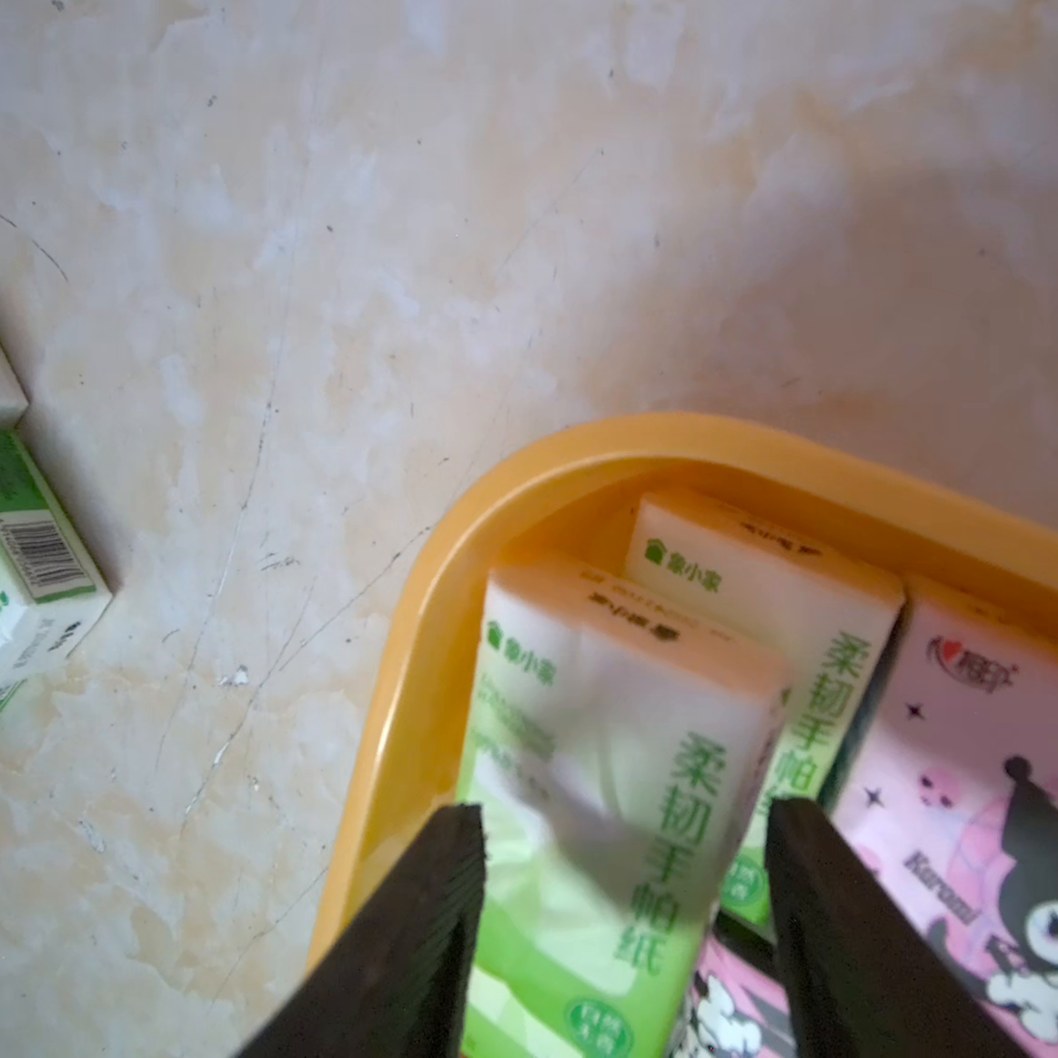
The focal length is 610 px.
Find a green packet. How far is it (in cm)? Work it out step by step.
Pixel: (589, 771)
Edge pixels: (454, 785), (724, 866)
Span in pixels = √((724 − 454)² + (866 − 785)²) = 282 px
True span ≈ 4.7 cm
Distance from the camera = focal length × true span / span in pixels = 610 × 4.7 / 282 = 10.2 cm
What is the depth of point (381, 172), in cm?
17.2
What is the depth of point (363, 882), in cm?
11.4
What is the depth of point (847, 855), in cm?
7.9
